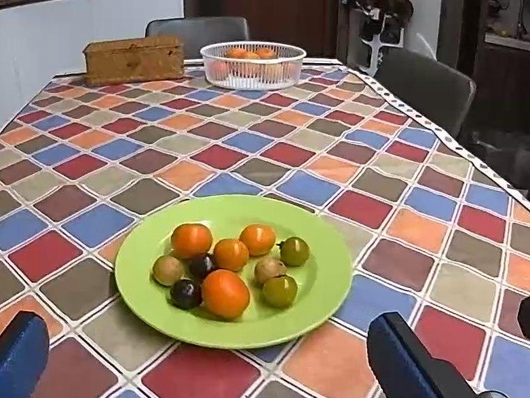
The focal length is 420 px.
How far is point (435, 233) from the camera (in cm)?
43.9
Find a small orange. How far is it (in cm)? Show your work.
Position in the image: (225, 295)
Edges: (203, 280), (246, 308)
Apparent span = sqrt((246 - 203)^2 + (308 - 280)^2) = 51 px
Physical span ≈ 4.1 cm
Distance = focal length * physical span / apparent span = 420 * 4.1 / 51 = 33.8 cm
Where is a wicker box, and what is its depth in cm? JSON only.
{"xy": [150, 58], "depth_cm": 100.9}
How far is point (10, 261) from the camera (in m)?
0.414
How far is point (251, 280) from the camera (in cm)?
38.0
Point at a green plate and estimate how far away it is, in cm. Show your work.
Position in the image: (323, 279)
Edges: (115, 272), (351, 272)
Apparent span = 351 - 115 = 236 px
Physical span ≈ 21.6 cm
Distance = focal length * physical span / apparent span = 420 * 21.6 / 236 = 38.4 cm
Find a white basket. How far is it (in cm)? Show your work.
Position in the image: (240, 74)
Edges: (203, 65), (302, 65)
Apparent span = 302 - 203 = 99 px
Physical span ≈ 23.5 cm
Distance = focal length * physical span / apparent span = 420 * 23.5 / 99 = 99.7 cm
